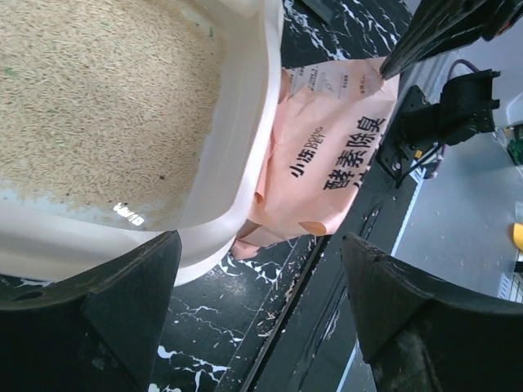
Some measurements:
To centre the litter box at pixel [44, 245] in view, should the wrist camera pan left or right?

left

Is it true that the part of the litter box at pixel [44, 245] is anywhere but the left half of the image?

no

